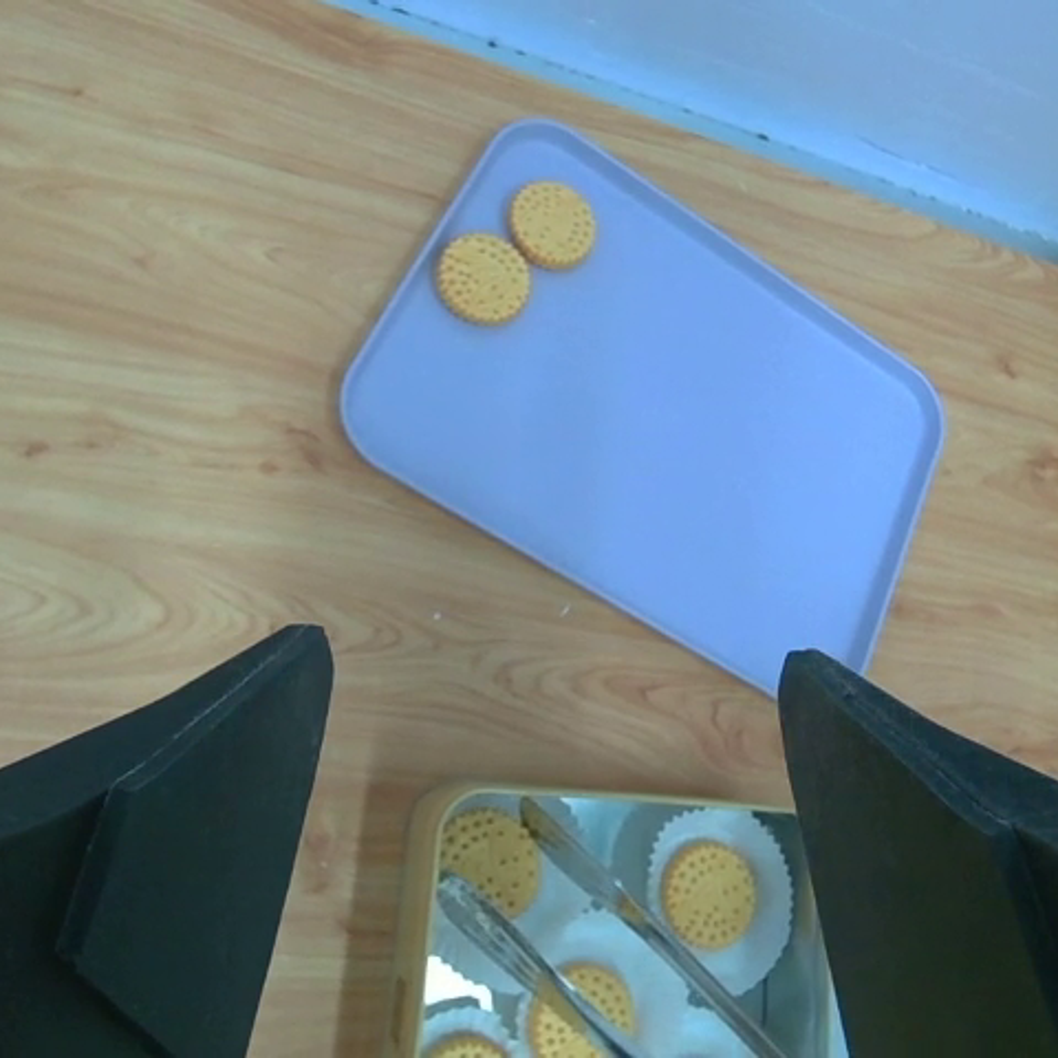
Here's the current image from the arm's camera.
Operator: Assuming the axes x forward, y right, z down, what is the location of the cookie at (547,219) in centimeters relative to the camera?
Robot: [49.9, -0.4, -16.8]
